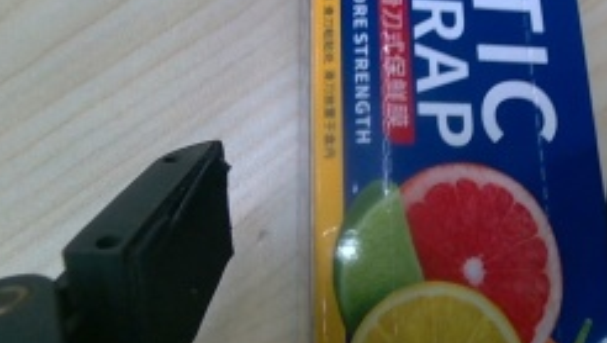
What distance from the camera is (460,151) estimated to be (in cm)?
8.8

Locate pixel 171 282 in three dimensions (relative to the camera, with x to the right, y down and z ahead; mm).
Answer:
(-18, 15, 76)

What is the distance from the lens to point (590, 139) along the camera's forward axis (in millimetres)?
87

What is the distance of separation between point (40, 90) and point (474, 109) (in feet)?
0.357

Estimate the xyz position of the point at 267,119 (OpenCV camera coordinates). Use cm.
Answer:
(-0.9, -1.4, 14.1)

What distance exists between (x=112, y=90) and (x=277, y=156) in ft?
0.149

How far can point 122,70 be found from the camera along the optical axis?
143 mm

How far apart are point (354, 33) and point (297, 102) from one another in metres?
0.051

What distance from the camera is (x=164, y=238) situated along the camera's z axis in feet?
0.242

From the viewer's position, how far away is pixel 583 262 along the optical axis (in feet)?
0.278

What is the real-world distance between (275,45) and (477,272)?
0.087 metres

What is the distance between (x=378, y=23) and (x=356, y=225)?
3.6cm

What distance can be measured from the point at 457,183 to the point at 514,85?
0.070 ft

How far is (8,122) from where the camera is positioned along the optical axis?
139mm

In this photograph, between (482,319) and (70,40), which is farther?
(70,40)

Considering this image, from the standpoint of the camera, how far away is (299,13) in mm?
147

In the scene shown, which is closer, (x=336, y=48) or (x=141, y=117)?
(x=336, y=48)

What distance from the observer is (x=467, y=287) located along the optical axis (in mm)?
83

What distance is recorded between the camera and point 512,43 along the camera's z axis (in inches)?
3.64

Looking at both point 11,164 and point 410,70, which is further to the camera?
point 11,164

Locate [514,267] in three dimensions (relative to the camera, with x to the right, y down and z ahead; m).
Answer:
(0.034, 0.016, 0.084)
